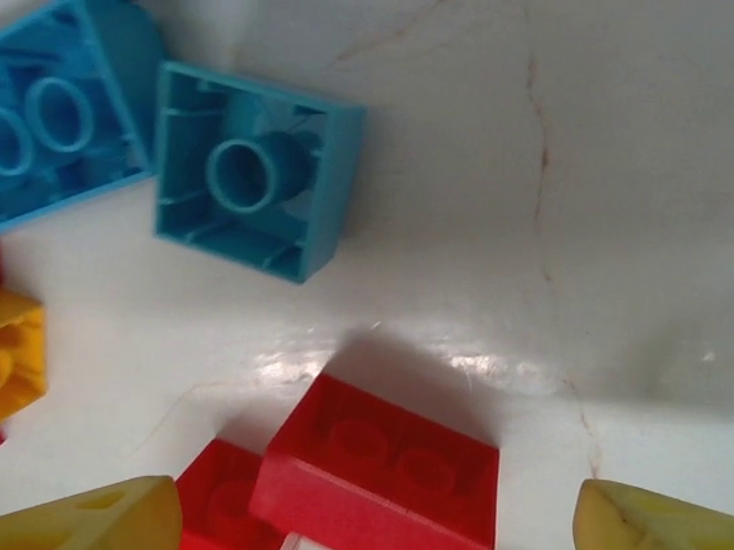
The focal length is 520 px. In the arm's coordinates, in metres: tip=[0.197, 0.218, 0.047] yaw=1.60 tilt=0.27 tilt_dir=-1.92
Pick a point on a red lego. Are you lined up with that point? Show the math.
Red lego: pixel (363, 476)
Where the gripper would land: (392, 466)
Error right in the picture ≈ -0.005 m
Error up in the picture ≈ -0.001 m
Picture right, in the arm's axes = (cos(yaw), sin(yaw)) = (cos(1.60), sin(1.60)) = (-0.029, 1.000)
Picture up, in the arm's axes = (-sin(yaw), cos(yaw)) = (-1.000, -0.029)
Move = error right * picture right + error up * picture up = -0.005 * (-0.029, 1.000) + (-0.001) * (-1.000, -0.029) = (0.001, -0.005) m
Goal = tip + move = (0.197, 0.218) + (0.001, -0.005) = (0.198, 0.213) m
Distance to move = sqrt(0.001^2 + (-0.005)^2) = 0.005 m
Lined up (within 0.02 m)? 0.005 < 0.02, so yes
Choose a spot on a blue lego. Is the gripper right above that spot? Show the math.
Blue lego: pixel (281, 165)
Where the gripper would land: (392, 466)
Error right in the picture ≈ -0.022 m
Error up in the picture ≈ 0.058 m
Picture right, in the arm's axes = (cos(yaw), sin(yaw)) = (cos(1.60), sin(1.60)) = (-0.029, 1.000)
Picture up, in the arm's axes = (-sin(yaw), cos(yaw)) = (-1.000, -0.029)
Move = error right * picture right + error up * picture up = -0.022 * (-0.029, 1.000) + 0.058 * (-1.000, -0.029) = (-0.057, -0.024) m
Goal = tip + move = (0.197, 0.218) + (-0.057, -0.024) = (0.140, 0.194) m
Distance to move = sqrt((-0.057)^2 + (-0.024)^2) = 0.062 m
Lined up (within 0.02 m)? 0.062 >= 0.02, so no
